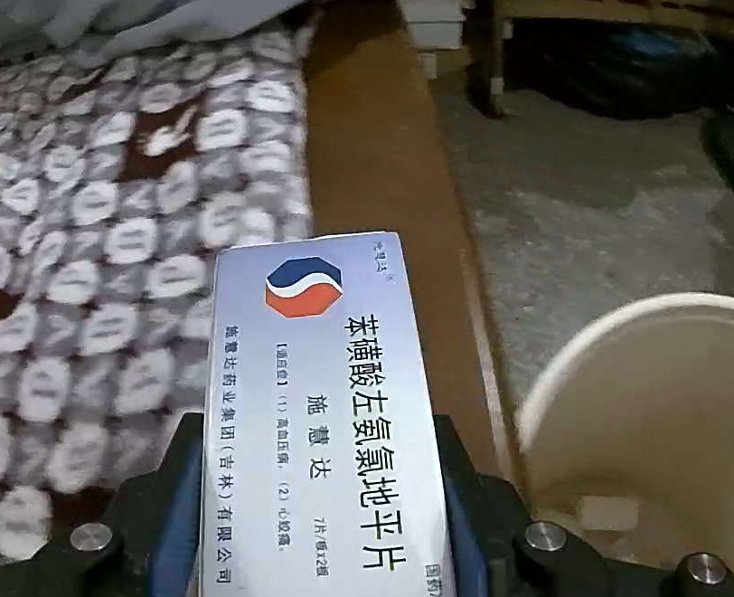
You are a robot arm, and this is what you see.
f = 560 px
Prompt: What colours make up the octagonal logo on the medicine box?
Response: The logo is blue and orange-red, with a white curve between the two parts.

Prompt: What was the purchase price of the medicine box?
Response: The photo cannot show this.

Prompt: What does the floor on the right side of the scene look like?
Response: The floor is a bare, grey surface that resembles concrete.

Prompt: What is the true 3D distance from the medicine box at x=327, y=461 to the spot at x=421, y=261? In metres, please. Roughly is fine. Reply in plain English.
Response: The medicine box at x=327, y=461 and the spot at x=421, y=261 are 0.13 metres apart.

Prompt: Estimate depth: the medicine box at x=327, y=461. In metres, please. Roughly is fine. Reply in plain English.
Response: Along the camera's viewing axis, the medicine box at x=327, y=461 is 0.10 metres out.

